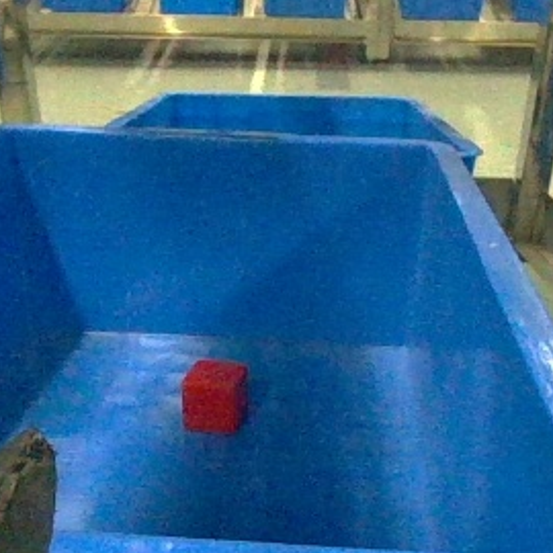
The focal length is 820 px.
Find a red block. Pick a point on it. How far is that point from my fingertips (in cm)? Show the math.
Where the fingertips would meet: at (390, 461), depth ≈ 10.1 cm
Red block: at (216, 381), depth ≈ 52.9 cm
Ahead = object depth - fingertip depth = 52.9 - 10.1 = 42.8 cm
Right of the fingertips ≈ -7.4 cm
Down from the fingertips ≈ 4.6 cm
Straight-line distance = √(ahead² + right² + down²) = √(42.8² + (-7.4)² + 4.6²) = 43.7 cm
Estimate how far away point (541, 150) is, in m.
1.028
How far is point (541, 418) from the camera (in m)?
0.249
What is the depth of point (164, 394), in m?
0.584
